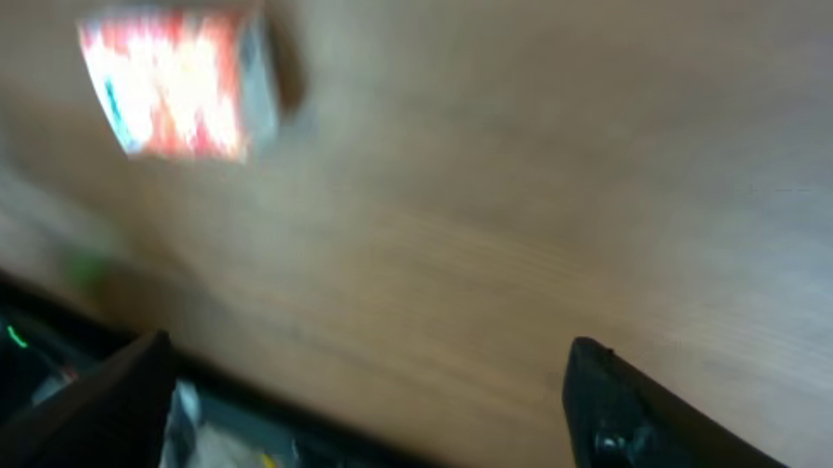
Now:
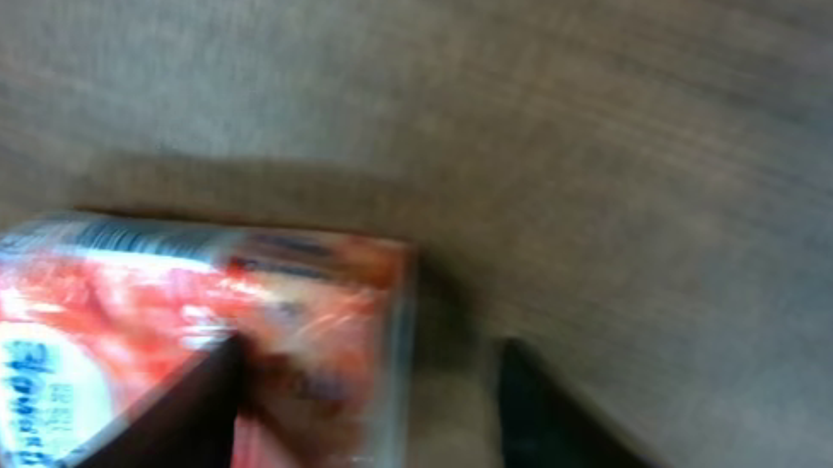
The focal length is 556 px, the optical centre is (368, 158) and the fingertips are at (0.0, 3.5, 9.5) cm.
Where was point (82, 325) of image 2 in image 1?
[125, 50]
